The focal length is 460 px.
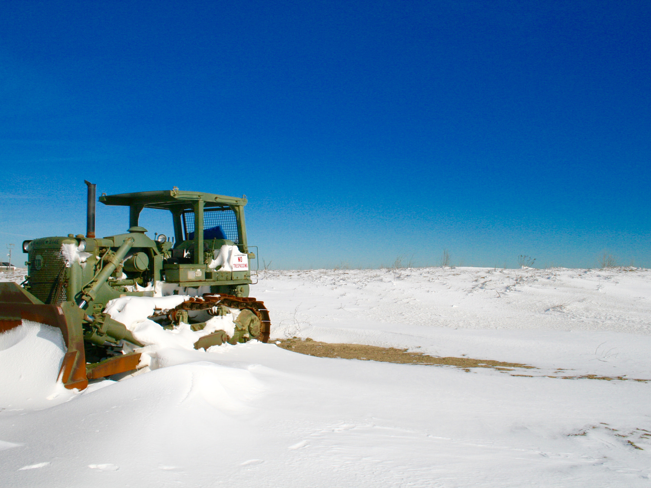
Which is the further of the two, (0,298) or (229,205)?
(229,205)

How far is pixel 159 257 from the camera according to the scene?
749 cm

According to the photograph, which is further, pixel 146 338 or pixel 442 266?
pixel 442 266

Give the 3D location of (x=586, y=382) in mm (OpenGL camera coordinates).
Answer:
(3421, -1816, -6099)

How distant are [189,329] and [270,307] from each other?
7.83 m

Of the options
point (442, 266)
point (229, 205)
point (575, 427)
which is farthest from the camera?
point (442, 266)

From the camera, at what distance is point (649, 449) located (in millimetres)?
3651

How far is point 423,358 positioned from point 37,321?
6136 mm

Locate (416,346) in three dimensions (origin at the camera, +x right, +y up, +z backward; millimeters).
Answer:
(1892, -2127, -9593)

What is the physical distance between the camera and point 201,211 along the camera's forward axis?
762 cm

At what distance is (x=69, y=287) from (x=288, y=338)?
5.52 metres

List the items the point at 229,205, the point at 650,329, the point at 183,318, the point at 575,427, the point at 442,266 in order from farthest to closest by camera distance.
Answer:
1. the point at 442,266
2. the point at 650,329
3. the point at 229,205
4. the point at 183,318
5. the point at 575,427

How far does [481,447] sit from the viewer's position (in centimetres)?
353

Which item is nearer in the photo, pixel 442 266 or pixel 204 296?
pixel 204 296

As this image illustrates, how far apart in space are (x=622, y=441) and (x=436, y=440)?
1.58m

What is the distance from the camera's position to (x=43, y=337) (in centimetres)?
502

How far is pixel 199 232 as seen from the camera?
7.60 m

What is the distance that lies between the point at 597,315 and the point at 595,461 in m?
10.3

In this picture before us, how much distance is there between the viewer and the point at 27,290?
628cm

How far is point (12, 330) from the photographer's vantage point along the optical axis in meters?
5.30

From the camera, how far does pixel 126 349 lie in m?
5.91

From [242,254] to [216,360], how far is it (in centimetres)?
273

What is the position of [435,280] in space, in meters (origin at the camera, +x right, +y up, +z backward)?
(4.42, -1.48, -18.57)
